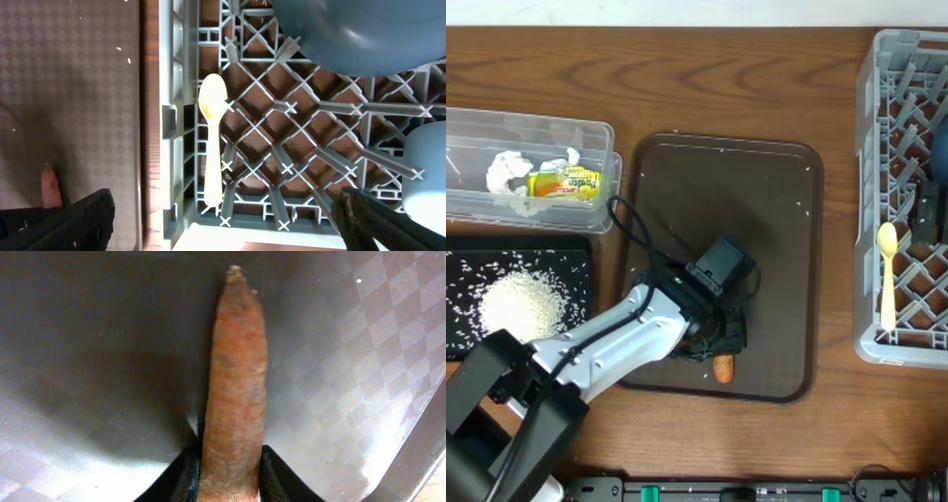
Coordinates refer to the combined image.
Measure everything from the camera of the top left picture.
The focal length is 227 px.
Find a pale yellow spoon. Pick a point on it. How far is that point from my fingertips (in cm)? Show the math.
Where the fingertips would meet: at (220, 207), depth ≈ 9.5 cm
Pale yellow spoon: at (212, 139), depth ≈ 26.4 cm
Ahead = object depth - fingertip depth = 26.4 - 9.5 = 16.9 cm
Right of the fingertips ≈ -1.0 cm
Down from the fingertips ≈ -1.7 cm
Straight-line distance = √(ahead² + right² + down²) = √(16.9² + (-1.0)² + (-1.7)²) = 17.0 cm
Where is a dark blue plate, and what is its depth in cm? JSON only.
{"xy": [348, 34], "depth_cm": 17.5}
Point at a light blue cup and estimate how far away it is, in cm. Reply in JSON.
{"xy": [429, 168], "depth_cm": 18.8}
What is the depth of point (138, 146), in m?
0.299
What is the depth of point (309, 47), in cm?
19.8
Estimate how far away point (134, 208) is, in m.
0.314
